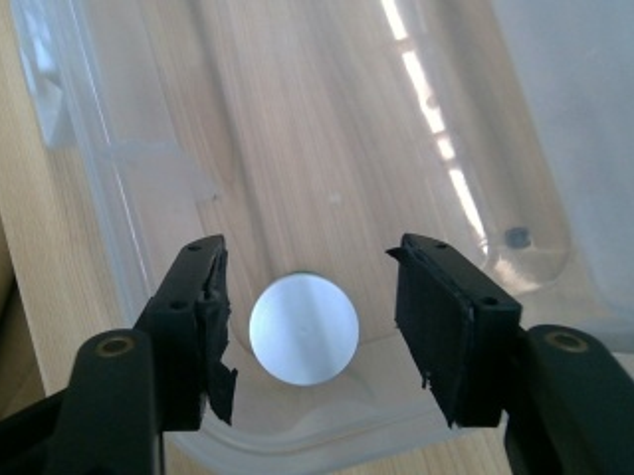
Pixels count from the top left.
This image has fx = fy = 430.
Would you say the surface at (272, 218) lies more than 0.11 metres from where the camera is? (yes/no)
yes
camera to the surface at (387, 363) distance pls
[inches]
8.4 inches
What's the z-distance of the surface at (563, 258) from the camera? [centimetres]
22.1 centimetres
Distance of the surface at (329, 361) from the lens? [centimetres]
15.6 centimetres
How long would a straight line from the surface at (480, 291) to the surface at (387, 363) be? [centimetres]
14.6 centimetres
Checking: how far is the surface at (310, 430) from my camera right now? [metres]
0.209 metres
